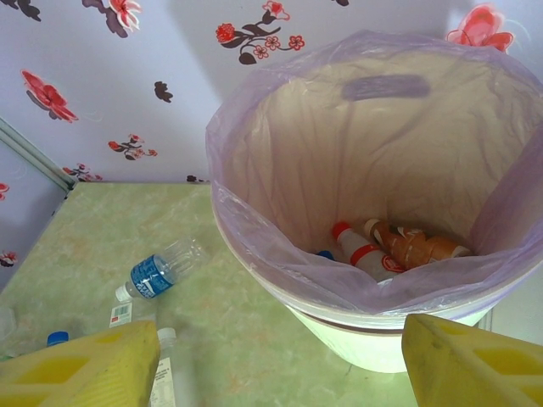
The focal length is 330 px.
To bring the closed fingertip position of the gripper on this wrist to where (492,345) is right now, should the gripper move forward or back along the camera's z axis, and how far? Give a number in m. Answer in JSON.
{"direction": "back", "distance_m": 0.023}

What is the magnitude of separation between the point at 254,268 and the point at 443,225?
0.326 metres

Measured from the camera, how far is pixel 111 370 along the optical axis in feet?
0.228

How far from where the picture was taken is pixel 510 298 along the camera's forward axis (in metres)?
0.345

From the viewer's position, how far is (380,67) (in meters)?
0.324

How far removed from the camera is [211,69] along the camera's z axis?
50.0 centimetres

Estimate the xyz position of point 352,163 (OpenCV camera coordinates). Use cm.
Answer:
(10.3, -5.3, 43.2)

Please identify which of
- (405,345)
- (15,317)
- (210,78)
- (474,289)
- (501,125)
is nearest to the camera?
(405,345)

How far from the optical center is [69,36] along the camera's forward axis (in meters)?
0.511

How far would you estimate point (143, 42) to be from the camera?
490mm

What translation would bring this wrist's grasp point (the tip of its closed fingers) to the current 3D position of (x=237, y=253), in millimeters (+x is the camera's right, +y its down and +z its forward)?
(-27, -2, 138)

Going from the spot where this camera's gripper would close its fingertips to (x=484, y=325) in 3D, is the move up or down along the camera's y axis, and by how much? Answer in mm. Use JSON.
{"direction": "down", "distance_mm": 90}

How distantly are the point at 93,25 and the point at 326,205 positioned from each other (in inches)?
17.14

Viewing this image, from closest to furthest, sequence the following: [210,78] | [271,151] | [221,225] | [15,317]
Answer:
[221,225] < [271,151] < [210,78] < [15,317]

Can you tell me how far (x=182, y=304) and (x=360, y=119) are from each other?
413 millimetres

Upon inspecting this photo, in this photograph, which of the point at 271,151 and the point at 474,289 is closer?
the point at 474,289

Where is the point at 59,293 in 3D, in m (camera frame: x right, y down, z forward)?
(-0.428, 0.179, 0.654)

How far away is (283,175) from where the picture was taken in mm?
394

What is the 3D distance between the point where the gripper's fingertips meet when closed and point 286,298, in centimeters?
12.2

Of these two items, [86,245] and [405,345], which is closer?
[405,345]

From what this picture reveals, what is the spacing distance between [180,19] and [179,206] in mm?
369

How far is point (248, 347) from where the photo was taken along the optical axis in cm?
48.9

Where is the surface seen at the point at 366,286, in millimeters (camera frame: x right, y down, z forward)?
(56, 50, 199)

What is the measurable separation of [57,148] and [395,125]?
0.776 meters

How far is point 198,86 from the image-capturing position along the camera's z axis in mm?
533

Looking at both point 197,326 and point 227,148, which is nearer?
point 227,148

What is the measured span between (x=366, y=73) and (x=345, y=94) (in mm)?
31
